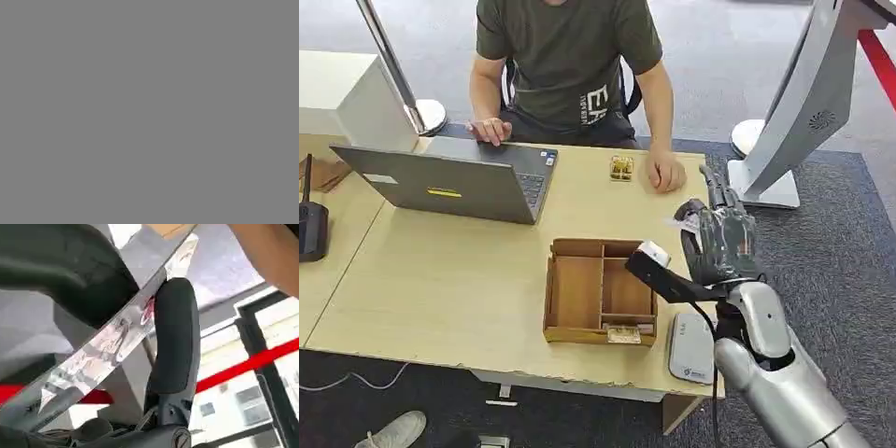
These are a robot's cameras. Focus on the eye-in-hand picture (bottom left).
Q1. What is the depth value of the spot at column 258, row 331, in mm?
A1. About 3359mm

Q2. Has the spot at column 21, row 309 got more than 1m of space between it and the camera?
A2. Yes

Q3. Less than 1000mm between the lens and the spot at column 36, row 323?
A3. No

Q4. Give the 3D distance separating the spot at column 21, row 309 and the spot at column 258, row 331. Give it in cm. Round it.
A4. About 200cm

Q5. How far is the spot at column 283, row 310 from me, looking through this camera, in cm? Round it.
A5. About 329cm

